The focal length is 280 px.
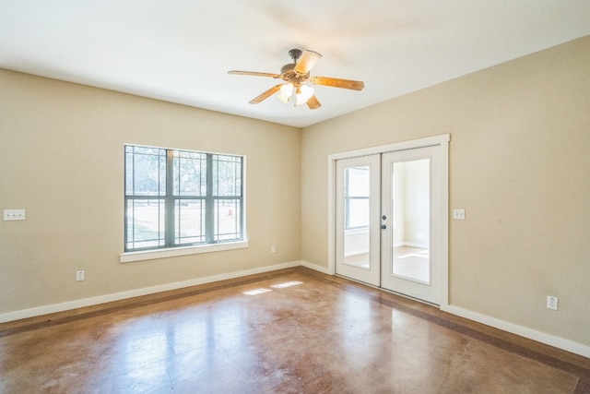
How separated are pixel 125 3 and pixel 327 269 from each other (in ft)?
15.0

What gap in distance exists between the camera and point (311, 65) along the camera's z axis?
7.64ft

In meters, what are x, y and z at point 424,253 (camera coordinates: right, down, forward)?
(1.74, 0.75, 3.74)

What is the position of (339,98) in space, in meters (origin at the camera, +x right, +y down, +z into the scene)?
(0.65, -1.42, 4.03)

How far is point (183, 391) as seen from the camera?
6.72ft

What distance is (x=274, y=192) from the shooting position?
5.39 m

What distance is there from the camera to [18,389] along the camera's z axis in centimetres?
205

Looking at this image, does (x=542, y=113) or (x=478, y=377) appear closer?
(x=478, y=377)

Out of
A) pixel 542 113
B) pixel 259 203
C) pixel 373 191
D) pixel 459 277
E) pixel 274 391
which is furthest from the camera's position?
pixel 259 203

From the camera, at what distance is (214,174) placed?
478cm

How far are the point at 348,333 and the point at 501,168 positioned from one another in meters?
2.41

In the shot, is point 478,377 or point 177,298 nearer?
point 478,377

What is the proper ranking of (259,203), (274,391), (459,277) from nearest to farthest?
(274,391)
(459,277)
(259,203)

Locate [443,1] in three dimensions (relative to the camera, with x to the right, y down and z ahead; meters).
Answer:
(1.10, -1.44, 2.06)

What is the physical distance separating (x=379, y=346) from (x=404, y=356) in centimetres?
24

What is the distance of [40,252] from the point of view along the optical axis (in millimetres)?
3334

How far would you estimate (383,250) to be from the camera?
4.27 meters

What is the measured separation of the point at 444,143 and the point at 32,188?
16.4 feet

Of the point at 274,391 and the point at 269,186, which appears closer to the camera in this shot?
the point at 274,391

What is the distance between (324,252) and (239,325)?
2.50m

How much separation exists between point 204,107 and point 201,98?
17.2 inches

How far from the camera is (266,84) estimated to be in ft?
11.6

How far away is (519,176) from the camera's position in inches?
114
